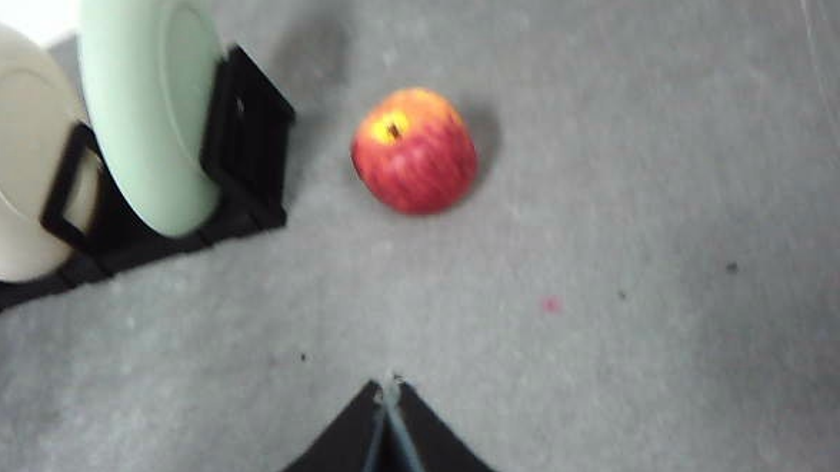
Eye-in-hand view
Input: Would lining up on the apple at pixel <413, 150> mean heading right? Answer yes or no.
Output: yes
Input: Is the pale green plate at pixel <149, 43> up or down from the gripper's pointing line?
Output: up
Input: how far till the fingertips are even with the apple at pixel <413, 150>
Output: ~0.253 metres
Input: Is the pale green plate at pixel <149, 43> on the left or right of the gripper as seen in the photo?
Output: left
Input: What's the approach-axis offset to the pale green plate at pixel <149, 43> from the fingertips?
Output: ~0.276 metres
